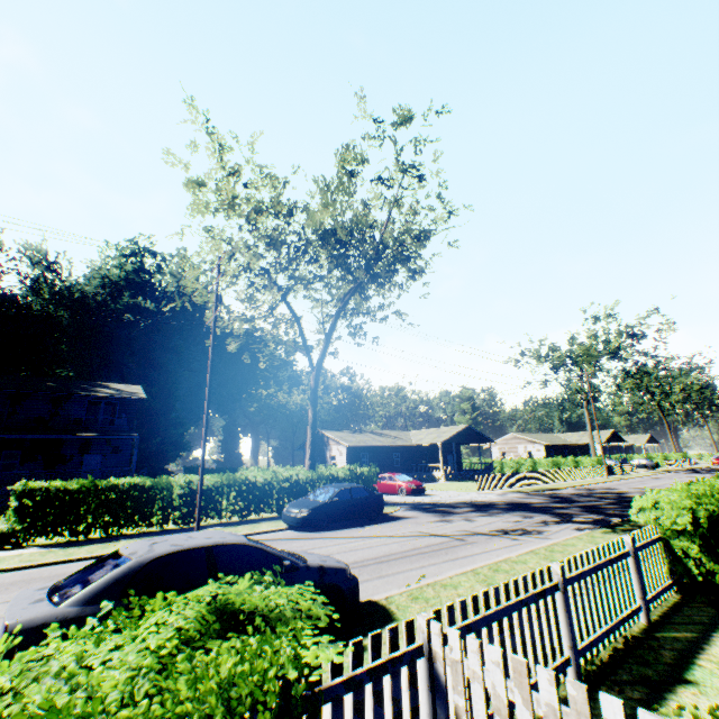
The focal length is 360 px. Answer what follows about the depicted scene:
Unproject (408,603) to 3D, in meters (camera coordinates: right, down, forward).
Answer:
(0.91, 4.55, 6.69)

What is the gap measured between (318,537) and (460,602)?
10.8m

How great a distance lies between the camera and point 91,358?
51.5 m

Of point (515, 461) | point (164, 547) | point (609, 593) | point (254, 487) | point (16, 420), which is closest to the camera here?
point (164, 547)

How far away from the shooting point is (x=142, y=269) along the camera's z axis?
5353 cm

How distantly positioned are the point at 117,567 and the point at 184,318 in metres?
54.2

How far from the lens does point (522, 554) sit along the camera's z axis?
9789 millimetres

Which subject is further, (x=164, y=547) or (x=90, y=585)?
(x=164, y=547)

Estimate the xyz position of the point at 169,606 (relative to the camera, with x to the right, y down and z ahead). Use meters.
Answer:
(-1.26, 1.63, 2.37)

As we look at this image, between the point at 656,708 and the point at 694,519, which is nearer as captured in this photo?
the point at 656,708

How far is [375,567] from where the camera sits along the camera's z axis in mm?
9367

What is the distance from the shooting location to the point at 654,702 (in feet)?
13.1

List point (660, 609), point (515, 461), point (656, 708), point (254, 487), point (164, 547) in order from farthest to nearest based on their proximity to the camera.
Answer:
1. point (515, 461)
2. point (254, 487)
3. point (660, 609)
4. point (164, 547)
5. point (656, 708)

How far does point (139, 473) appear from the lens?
4728 centimetres

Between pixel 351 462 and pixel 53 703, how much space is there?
4040 cm

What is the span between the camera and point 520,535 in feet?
41.5

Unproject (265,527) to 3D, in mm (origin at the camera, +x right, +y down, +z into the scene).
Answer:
(-3979, 7125, 15250)

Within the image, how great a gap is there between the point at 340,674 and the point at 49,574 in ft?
37.2

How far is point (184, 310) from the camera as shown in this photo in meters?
53.2

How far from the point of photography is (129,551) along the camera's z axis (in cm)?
504

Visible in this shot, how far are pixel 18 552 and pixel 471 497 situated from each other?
906 inches

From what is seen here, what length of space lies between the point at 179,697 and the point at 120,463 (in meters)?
35.8
